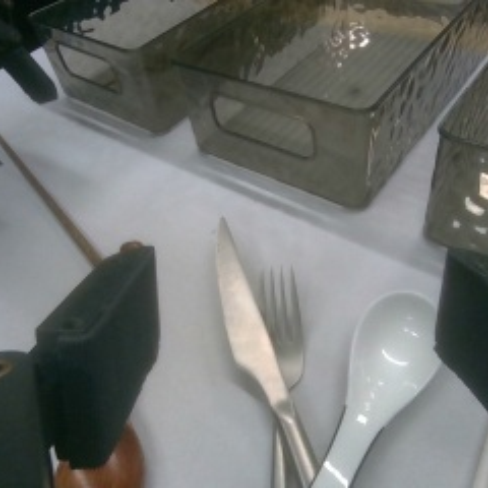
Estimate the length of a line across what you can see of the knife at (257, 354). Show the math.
True size ≈ 2.0 cm
Opposite edges: (236, 362), (274, 348)
Size in pixels = √((274 − 236)² + (362 − 348)²) = 40 px
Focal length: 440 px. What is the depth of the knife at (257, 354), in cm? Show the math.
Depth = focal length × true size / size in pixels = 440 × 2.0 / 40 = 22.0 cm
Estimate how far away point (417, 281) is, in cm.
25.0
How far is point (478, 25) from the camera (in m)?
0.34
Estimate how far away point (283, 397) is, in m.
0.20
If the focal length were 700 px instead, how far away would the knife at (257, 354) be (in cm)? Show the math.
Depth = focal length × true size / size in pixels = 700 × 2.0 / 40 = 35.0 cm
